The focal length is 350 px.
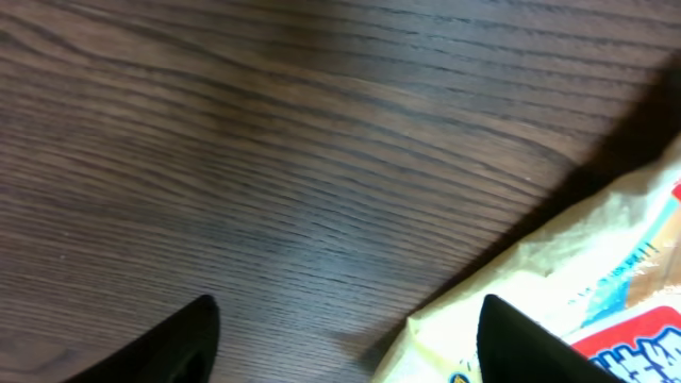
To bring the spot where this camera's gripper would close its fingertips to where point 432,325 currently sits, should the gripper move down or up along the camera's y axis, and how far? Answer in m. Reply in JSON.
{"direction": "down", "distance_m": 0.030}

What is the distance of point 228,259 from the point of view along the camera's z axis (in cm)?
15.8

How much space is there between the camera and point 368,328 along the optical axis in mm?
173

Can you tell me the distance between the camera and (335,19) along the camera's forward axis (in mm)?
122

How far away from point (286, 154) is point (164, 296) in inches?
3.71

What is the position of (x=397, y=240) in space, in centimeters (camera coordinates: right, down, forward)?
(2.5, 2.2, 15.5)

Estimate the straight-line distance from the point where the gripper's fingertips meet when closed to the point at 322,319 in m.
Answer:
0.08

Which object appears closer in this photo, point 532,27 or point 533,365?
point 533,365

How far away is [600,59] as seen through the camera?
0.415ft

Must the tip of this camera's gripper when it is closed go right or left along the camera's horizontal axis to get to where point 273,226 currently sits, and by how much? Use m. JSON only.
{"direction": "left", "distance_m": 0.029}

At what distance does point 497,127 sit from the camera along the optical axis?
0.14 meters

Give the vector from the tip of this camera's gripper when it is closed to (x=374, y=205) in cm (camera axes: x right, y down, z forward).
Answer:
(1.5, -2.8, 5.3)

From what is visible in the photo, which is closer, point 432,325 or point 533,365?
point 533,365

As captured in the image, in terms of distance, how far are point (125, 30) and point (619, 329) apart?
22.1 cm

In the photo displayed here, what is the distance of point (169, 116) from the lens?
134 mm

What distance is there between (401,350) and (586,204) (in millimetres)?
105

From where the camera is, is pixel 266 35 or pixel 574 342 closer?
pixel 266 35

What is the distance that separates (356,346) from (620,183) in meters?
0.14

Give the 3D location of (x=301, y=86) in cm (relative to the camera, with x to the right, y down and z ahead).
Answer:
(-1.5, -4.0, 13.0)

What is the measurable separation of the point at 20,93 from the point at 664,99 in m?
0.25

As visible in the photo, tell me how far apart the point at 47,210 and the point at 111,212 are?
2.8 cm

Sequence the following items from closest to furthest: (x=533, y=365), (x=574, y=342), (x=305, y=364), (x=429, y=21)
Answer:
1. (x=533, y=365)
2. (x=429, y=21)
3. (x=574, y=342)
4. (x=305, y=364)

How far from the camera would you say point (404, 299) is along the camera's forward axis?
0.17 meters

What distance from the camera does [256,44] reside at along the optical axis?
0.12m

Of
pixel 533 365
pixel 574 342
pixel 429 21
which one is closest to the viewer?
pixel 533 365

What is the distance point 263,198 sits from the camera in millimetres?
147

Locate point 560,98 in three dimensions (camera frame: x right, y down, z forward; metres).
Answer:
(0.084, -0.036, 0.132)
